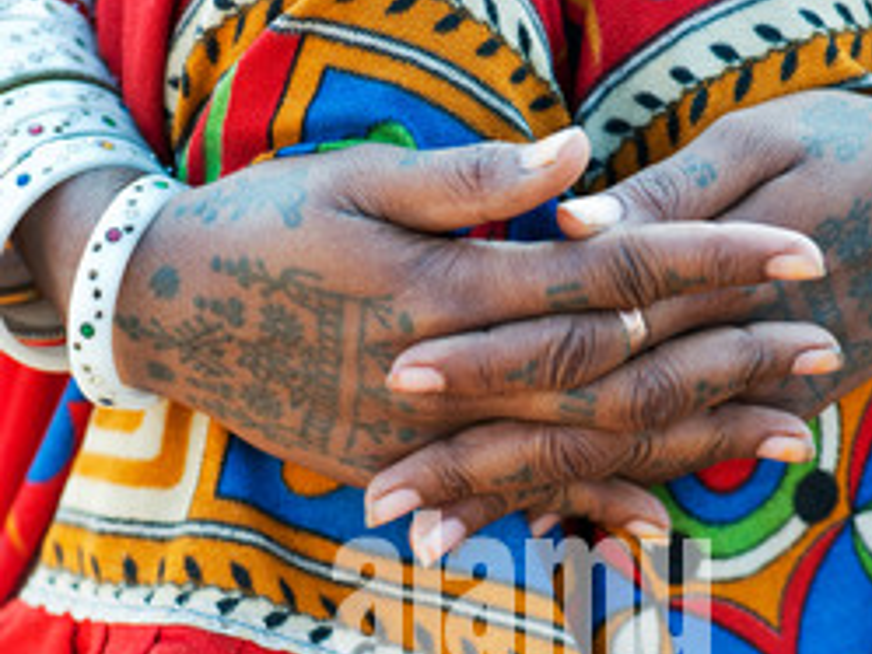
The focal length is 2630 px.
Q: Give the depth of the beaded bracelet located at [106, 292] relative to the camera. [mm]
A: Somewhere near 782 mm.
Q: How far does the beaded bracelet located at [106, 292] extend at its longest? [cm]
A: Estimated 6.6 cm.
